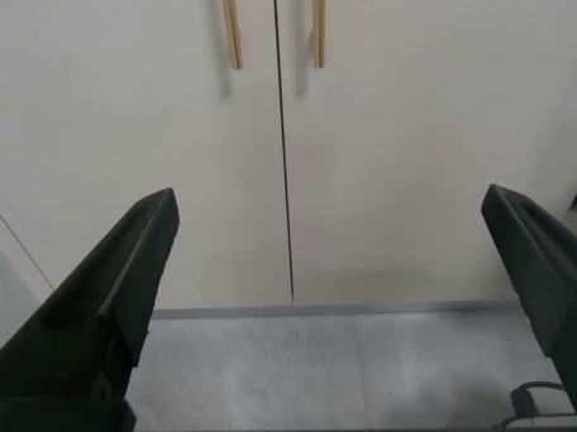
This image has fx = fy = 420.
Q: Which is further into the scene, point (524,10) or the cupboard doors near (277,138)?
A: The cupboard doors near (277,138) is the more distant one.
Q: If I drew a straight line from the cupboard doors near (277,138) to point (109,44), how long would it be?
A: I'd say 181 mm.
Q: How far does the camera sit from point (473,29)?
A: 371 mm, roughly.
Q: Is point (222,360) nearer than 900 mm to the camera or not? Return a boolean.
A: True
